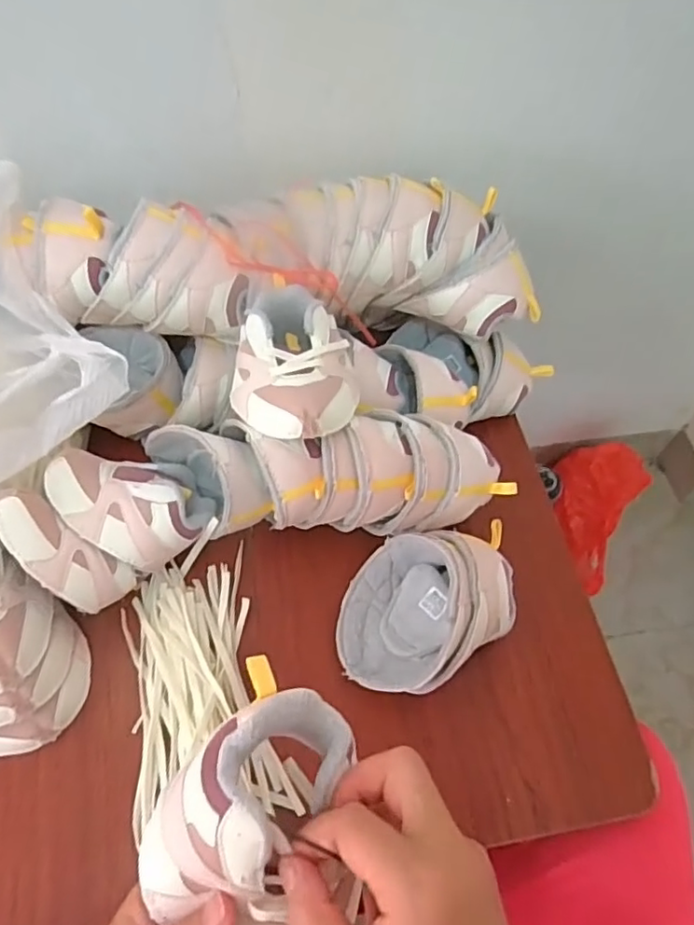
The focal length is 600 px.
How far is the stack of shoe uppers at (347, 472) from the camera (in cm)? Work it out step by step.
Edge pixels: (153, 463), (500, 465)
Actual size ≈ 29.8 cm
Size in pixels = √((500 - 153)² + (465 - 463)²) = 347 px
Depth = focal length × actual size / size in pixels = 600 × 29.8 / 347 = 51.5 cm
